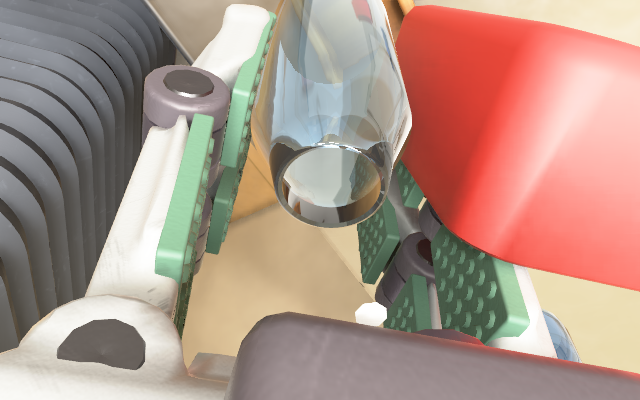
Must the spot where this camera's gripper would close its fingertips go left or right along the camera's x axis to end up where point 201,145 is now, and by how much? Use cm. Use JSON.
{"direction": "left", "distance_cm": 1.9}

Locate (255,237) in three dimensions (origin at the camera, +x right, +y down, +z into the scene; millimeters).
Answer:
(-209, 122, 1544)

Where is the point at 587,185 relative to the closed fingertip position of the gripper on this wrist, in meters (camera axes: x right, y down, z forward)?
(0.039, 0.015, -0.066)

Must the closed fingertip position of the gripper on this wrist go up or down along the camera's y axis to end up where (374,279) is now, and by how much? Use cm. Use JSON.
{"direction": "down", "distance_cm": 3.9}

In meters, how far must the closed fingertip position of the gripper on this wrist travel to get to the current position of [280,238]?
1.348

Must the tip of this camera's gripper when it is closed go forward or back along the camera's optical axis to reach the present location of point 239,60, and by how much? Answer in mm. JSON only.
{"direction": "back", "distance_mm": 32}

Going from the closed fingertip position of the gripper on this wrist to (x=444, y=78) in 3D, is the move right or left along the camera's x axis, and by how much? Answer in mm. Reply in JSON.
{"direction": "right", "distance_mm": 25}

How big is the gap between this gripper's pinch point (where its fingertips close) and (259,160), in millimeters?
1393

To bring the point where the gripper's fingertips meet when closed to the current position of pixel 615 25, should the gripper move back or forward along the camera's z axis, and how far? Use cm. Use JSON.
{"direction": "forward", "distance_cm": 19.0}

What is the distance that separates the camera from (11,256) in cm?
47.5

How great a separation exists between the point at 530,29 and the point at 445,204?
30 millimetres

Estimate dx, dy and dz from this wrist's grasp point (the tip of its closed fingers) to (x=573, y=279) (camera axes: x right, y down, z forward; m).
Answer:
(0.264, 0.100, 0.359)

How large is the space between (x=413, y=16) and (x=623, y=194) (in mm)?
77

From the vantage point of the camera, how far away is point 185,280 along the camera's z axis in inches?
2.63

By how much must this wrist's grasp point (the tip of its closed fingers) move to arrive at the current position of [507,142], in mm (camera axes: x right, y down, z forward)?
(28, 9, -65)

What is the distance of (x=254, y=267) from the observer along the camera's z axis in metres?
1.435

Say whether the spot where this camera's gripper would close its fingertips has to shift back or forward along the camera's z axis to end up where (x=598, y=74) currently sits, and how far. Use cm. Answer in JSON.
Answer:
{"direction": "back", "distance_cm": 7.2}

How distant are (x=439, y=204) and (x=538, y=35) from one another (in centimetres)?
3.1

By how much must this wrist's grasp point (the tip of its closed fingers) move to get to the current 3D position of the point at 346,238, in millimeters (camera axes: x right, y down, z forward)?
(26, 54, 327)

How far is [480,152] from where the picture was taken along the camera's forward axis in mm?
74
